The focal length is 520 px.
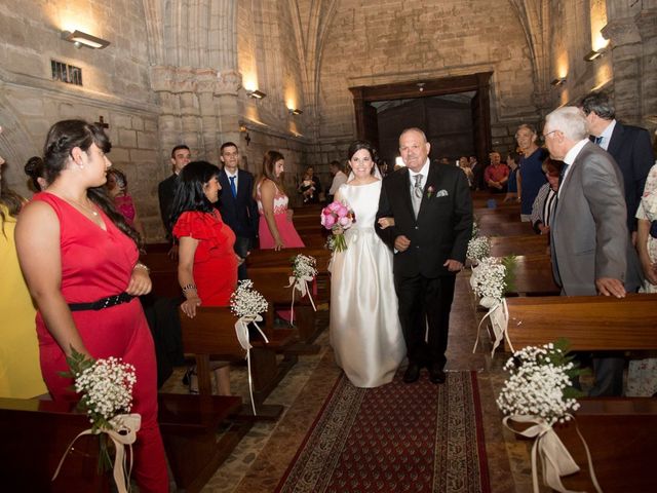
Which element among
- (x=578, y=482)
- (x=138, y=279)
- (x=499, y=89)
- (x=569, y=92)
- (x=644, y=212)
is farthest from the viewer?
(x=499, y=89)

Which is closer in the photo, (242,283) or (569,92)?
(242,283)

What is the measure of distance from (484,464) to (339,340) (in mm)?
1666

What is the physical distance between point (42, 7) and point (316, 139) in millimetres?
12283

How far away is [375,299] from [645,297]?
2.12m

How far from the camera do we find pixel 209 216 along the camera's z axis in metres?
3.56

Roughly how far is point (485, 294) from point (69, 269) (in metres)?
2.05

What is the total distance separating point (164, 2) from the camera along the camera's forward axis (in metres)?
10.0

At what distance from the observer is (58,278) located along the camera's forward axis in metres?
2.03

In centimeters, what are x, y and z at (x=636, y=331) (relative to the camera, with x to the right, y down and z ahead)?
(149, 41, 252)

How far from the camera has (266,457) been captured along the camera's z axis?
327cm

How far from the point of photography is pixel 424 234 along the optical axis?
4.15 metres

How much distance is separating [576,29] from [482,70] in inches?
157

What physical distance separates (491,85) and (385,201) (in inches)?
596

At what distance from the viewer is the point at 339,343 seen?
438 centimetres

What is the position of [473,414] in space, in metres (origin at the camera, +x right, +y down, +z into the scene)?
(1.00, 1.16, 3.61)

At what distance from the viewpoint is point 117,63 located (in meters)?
8.70

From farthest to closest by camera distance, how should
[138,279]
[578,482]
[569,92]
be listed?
[569,92]
[138,279]
[578,482]

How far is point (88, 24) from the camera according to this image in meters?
8.02

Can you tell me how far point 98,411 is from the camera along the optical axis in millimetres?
1761

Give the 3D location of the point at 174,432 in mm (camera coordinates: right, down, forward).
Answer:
(-826, 996, 2791)

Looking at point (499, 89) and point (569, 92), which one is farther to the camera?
point (499, 89)

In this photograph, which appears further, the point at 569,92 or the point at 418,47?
the point at 418,47
